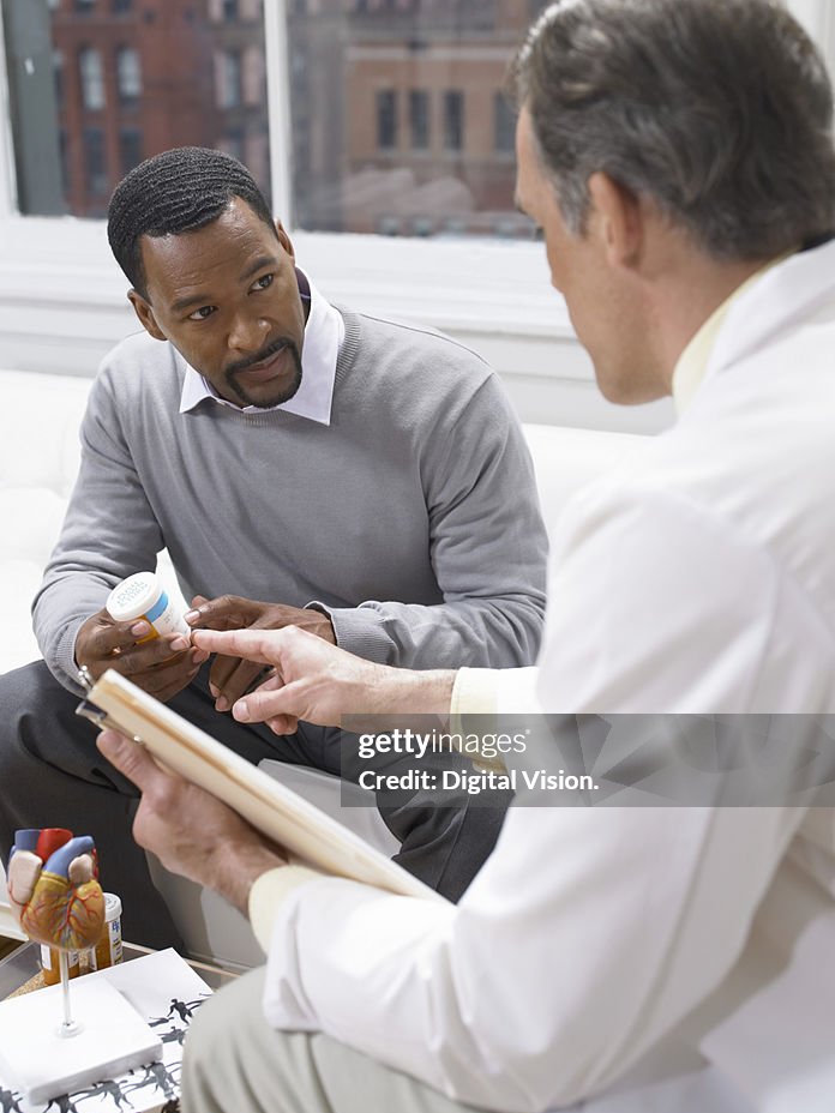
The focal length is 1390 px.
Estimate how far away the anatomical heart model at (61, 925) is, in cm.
134.5
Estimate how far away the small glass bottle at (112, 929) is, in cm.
150.3
